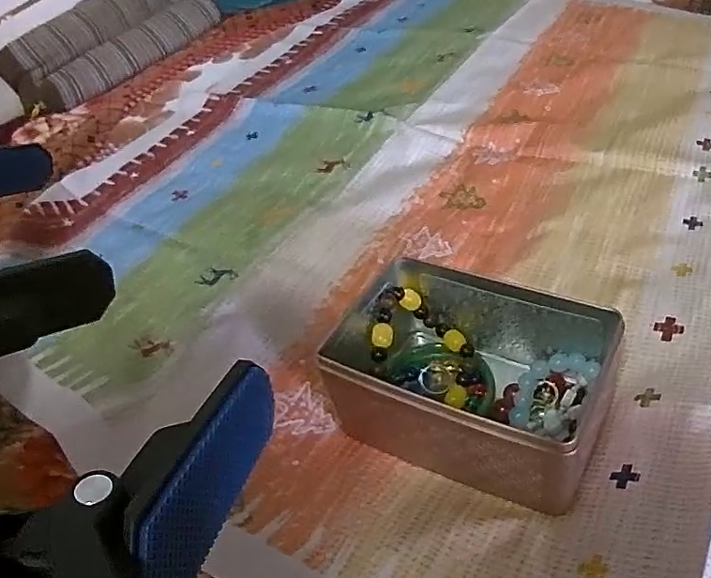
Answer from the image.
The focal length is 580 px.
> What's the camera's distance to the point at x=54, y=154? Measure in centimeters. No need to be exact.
68 cm.
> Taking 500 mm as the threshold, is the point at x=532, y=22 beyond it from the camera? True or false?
True.
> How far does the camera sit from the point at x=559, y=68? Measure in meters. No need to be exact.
0.60 m.
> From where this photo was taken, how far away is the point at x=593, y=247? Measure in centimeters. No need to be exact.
40 cm.
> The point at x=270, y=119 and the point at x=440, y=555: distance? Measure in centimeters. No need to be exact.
51 cm.
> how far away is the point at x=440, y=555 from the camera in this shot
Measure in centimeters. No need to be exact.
26 cm.
